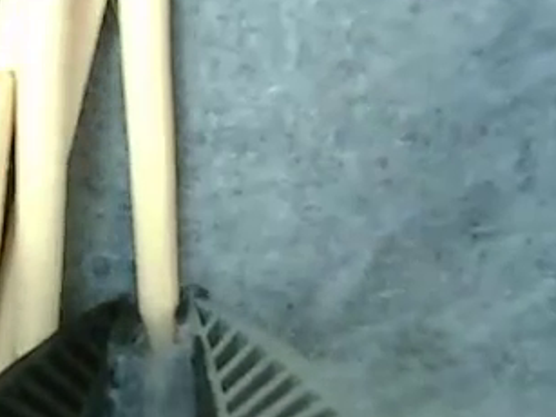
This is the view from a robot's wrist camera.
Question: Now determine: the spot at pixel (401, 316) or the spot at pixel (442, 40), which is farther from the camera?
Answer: the spot at pixel (401, 316)

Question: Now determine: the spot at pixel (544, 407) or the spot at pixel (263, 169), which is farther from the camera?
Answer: the spot at pixel (544, 407)

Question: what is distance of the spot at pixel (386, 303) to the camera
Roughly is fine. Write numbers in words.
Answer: one hundred twenty-nine millimetres

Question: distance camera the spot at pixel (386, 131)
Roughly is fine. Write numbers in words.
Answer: one hundred twelve millimetres

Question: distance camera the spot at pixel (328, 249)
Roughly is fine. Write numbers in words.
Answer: one hundred twenty-two millimetres

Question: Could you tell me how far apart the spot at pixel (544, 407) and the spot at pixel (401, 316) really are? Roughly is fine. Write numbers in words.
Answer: thirty-four millimetres

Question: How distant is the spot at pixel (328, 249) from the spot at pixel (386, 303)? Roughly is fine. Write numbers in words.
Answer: fourteen millimetres

